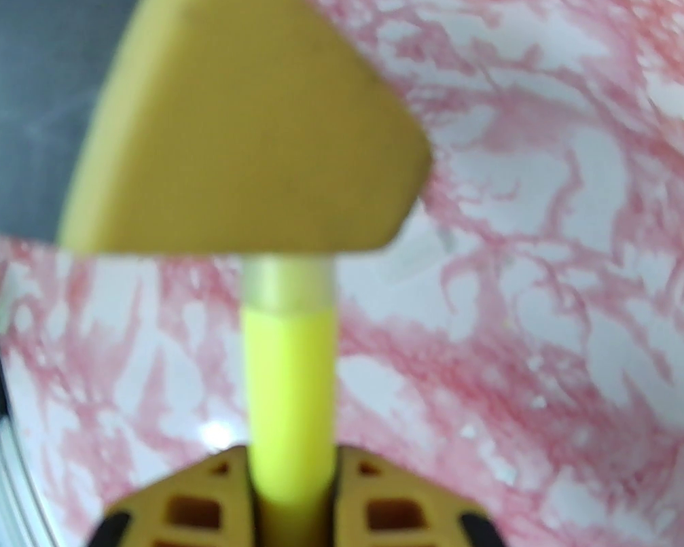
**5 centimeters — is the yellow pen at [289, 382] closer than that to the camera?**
No

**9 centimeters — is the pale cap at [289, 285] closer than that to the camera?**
Yes

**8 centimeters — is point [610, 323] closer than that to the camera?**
No

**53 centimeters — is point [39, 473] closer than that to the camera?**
Yes

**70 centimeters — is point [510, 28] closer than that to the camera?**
Yes

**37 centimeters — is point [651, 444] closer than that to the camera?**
Yes

